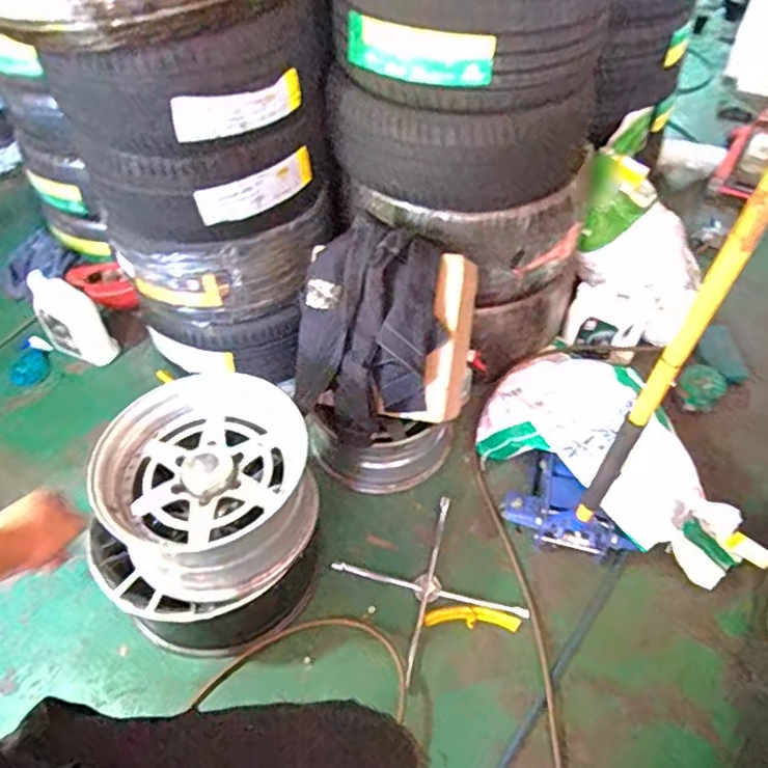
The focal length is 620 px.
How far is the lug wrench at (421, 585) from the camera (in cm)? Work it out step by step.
Edges: (440, 497), (520, 623)
Actual span across the view ≈ 37.9 cm
Apparent span = √((520 - 440)² + (623 - 497)²) = 149 px
Depth = focal length · actual span / apparent span = 620 · 37.9 / 149 = 157.7 cm
